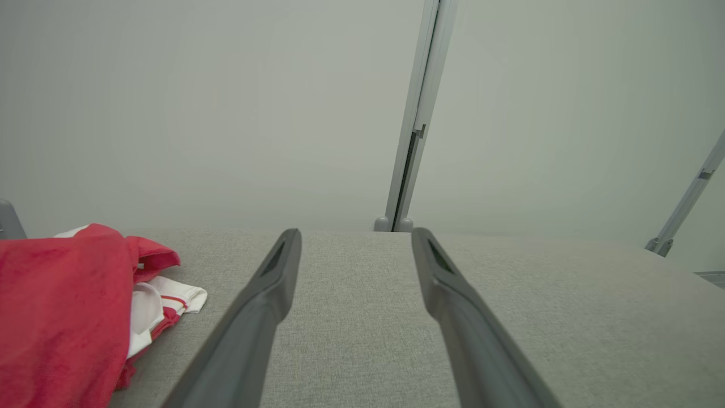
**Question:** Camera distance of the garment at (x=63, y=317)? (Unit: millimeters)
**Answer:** 148 mm

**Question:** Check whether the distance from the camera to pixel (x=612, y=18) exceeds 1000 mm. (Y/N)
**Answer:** N

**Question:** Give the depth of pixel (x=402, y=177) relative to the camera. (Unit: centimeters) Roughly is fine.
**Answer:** 77 cm

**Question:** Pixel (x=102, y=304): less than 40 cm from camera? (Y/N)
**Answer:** Y

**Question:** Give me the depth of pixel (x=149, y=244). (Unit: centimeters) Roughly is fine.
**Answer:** 27 cm

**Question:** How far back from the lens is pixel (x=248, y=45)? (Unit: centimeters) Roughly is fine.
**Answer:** 57 cm

